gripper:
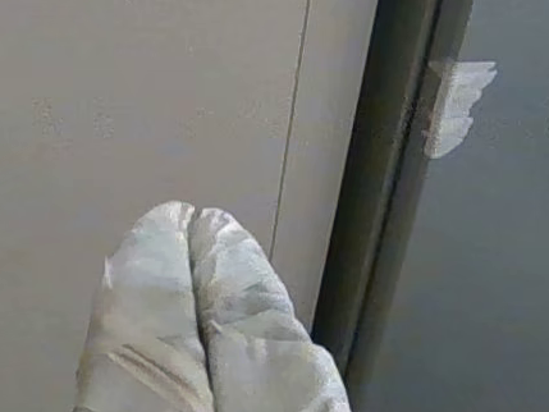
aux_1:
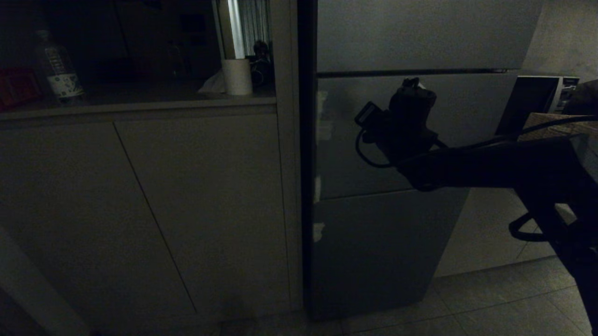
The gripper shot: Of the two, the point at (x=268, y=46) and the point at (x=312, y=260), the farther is the point at (x=312, y=260).
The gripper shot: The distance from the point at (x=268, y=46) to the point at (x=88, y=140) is 7.1 in.
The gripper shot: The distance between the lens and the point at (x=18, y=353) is 34.1 in.
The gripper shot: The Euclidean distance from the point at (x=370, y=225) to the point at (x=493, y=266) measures 5.3 in.
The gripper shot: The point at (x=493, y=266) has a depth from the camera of 35.7 in.
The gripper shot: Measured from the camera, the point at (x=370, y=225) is 34.6 in away.
